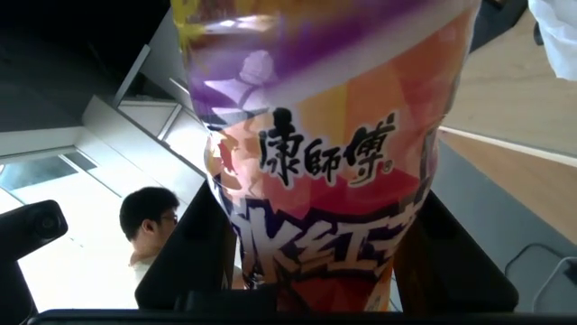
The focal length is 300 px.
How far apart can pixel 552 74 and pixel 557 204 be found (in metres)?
0.468

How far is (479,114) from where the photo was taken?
0.532 m

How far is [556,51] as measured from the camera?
14.33 inches

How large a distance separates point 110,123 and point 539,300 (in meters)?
3.106

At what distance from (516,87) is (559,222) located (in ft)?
1.554

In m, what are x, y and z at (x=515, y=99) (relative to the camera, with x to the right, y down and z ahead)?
(0.354, -0.099, 0.460)

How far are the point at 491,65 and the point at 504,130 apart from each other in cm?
27.4

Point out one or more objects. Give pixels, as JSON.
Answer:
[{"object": "bottle", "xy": [325, 135]}]

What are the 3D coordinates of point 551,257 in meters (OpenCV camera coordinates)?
(1.178, 0.423, 1.325)

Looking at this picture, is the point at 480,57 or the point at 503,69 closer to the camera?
the point at 503,69

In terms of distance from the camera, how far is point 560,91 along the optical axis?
383 millimetres

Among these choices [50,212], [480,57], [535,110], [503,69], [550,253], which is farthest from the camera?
[550,253]

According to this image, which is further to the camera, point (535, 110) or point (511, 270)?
point (511, 270)

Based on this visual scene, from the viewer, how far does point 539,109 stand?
15.53 inches

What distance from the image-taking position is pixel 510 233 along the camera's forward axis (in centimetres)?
154.6

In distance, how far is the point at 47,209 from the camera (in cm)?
19.2

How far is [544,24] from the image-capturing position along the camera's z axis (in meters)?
0.370

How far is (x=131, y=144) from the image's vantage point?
2619 millimetres
